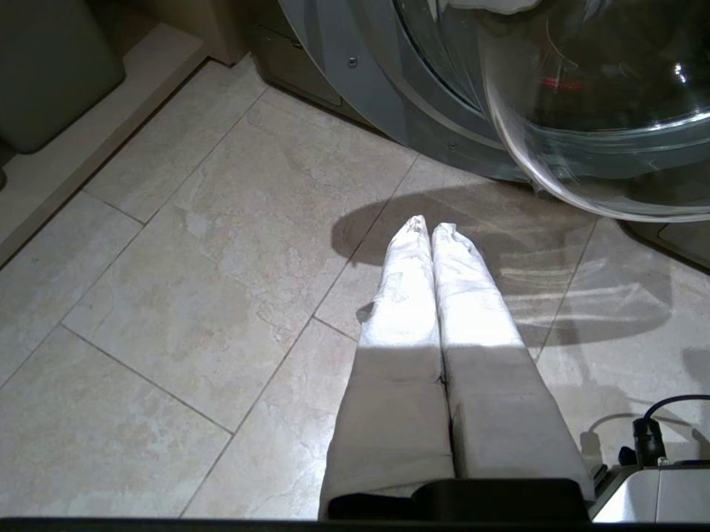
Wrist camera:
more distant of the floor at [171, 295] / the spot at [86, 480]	floor at [171, 295]
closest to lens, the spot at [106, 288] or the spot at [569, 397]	spot at [569, 397]
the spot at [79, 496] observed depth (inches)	28.5
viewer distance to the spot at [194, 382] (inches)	30.9
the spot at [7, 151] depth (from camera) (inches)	36.2
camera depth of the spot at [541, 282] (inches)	32.0
